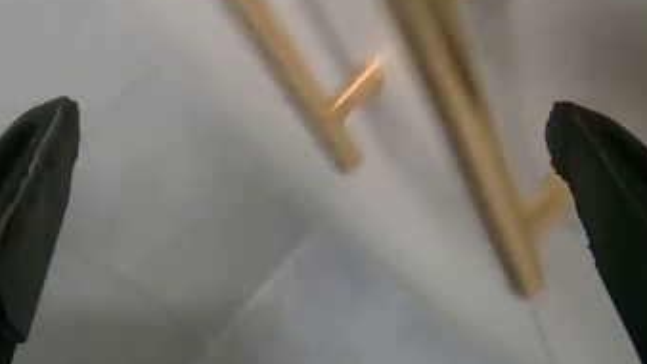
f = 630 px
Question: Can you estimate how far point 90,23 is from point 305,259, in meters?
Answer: about 0.509 m

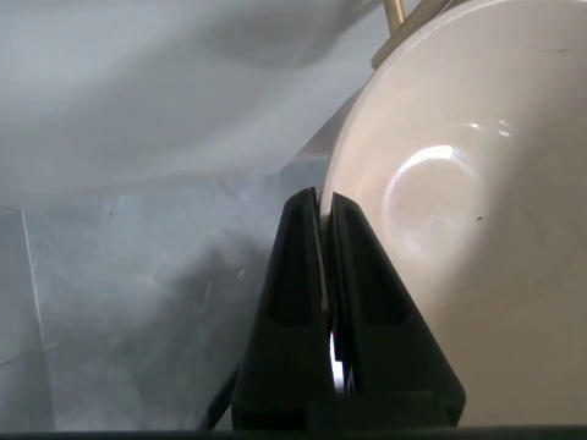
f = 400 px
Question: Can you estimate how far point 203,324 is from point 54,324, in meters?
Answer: about 0.246 m

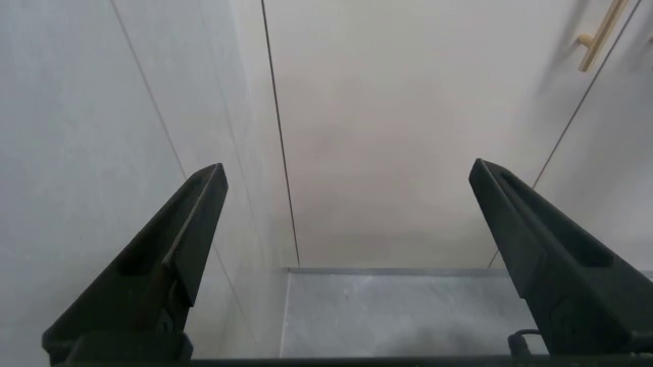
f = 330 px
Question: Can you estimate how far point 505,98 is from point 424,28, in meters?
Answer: about 0.169 m

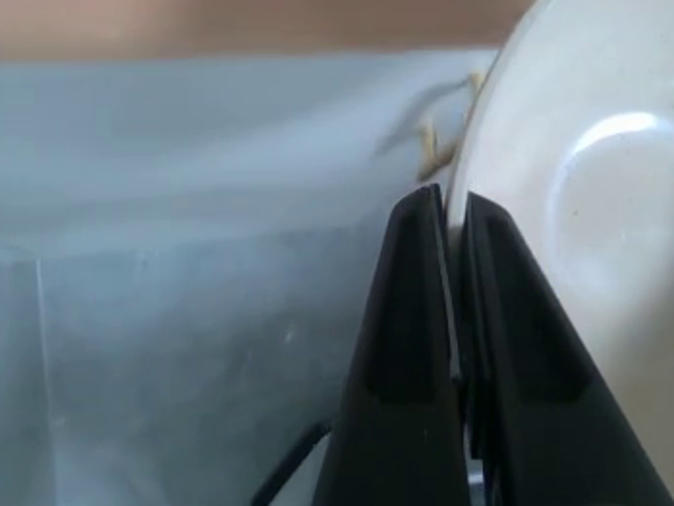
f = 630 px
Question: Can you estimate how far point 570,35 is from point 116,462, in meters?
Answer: about 0.890 m

